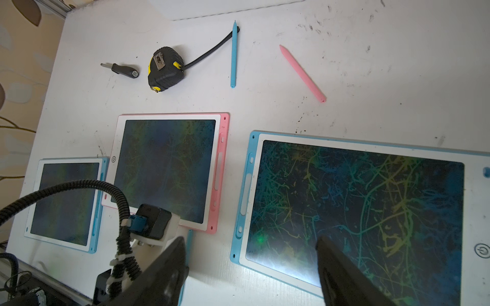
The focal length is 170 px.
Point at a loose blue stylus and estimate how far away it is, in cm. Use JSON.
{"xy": [233, 55], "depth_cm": 30.7}
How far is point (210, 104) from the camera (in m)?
0.314
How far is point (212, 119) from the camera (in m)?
0.304
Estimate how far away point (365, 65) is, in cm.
23.6
